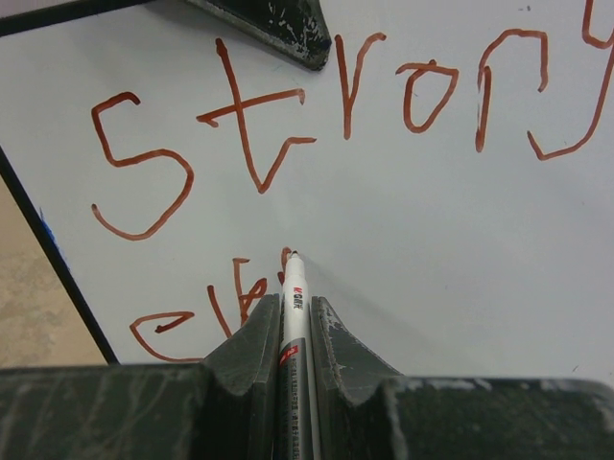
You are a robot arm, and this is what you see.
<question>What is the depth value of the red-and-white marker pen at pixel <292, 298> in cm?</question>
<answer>13.4 centimetres.</answer>
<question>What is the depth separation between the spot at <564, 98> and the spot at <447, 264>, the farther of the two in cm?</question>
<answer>2.9 centimetres.</answer>
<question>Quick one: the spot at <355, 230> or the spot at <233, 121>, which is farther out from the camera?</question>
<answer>The spot at <355, 230>.</answer>
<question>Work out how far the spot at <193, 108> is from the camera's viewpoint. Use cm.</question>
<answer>15.6 centimetres.</answer>
